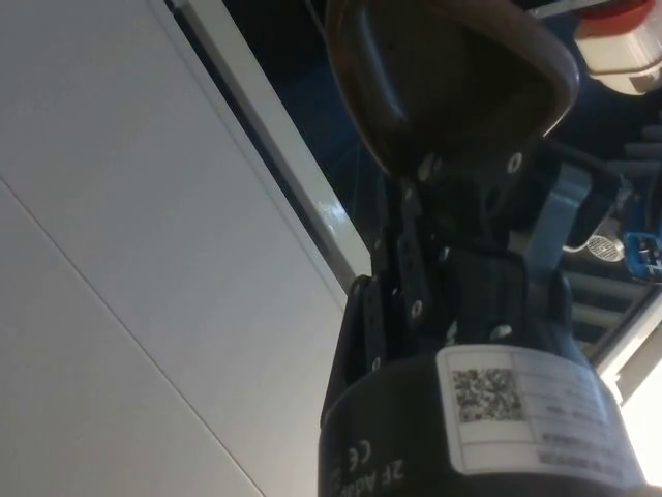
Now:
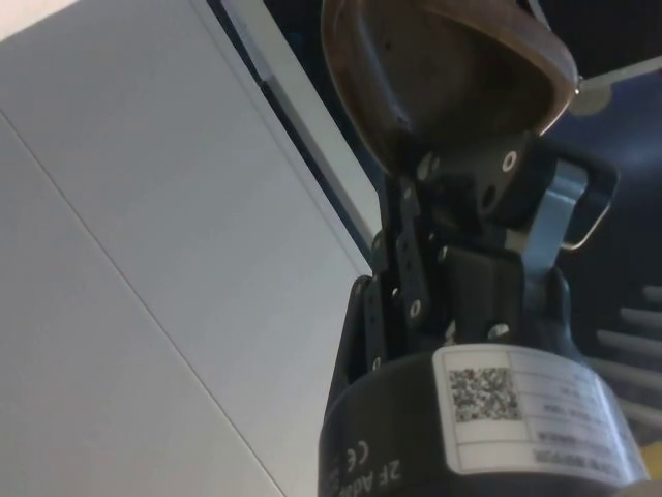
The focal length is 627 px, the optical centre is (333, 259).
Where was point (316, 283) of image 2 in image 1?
[239, 225]
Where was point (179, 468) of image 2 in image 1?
[105, 411]
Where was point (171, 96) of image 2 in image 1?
[78, 28]
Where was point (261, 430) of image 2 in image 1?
[187, 370]
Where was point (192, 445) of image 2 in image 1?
[118, 389]
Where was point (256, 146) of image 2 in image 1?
[172, 83]
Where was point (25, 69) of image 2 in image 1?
out of view
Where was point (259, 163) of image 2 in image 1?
[176, 101]
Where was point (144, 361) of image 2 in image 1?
[62, 308]
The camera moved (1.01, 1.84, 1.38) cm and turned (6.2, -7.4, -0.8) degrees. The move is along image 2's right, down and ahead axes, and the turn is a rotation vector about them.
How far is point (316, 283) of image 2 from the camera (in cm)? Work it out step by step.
In image 1: (239, 225)
Lens distortion: small
Without the rotation = (239, 225) rotated by (-6.2, 7.4, 0.8) degrees = (321, 292)
Disparity in y = 292 − 283 = 9 px, too small to triangulate
Estimated depth ≈ 118.0 cm
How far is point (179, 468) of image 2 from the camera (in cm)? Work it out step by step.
In image 1: (105, 411)
Lens distortion: small
Without the rotation = (105, 411) rotated by (-6.2, 7.4, 0.8) degrees = (185, 475)
Disparity in y = 475 − 468 = 7 px, too small to triangulate
Estimated depth ≈ 113.3 cm
